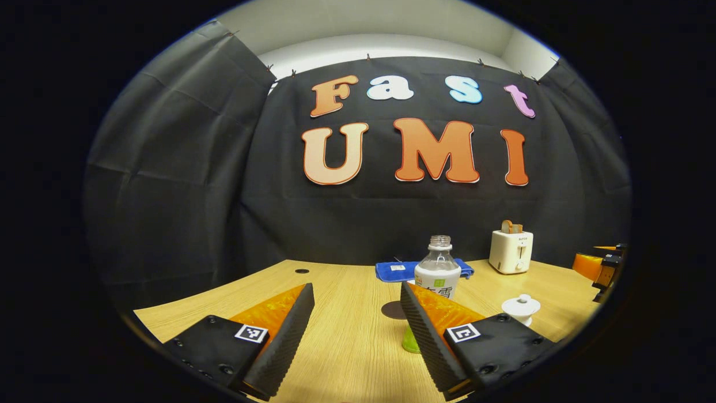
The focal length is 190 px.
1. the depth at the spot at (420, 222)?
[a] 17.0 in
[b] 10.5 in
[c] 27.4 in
c
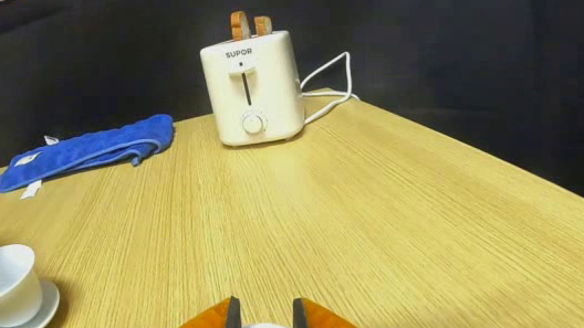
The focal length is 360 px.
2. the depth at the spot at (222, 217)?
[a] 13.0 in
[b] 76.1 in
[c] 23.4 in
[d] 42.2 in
a
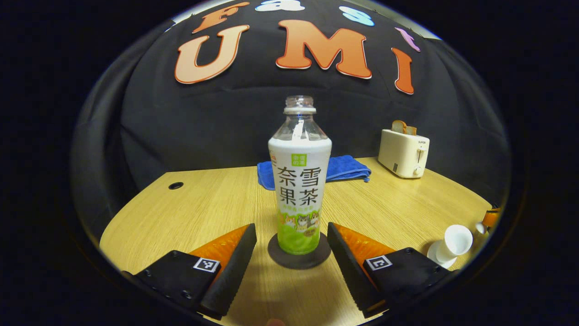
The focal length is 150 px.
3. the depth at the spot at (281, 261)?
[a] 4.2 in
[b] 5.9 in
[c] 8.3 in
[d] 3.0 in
b
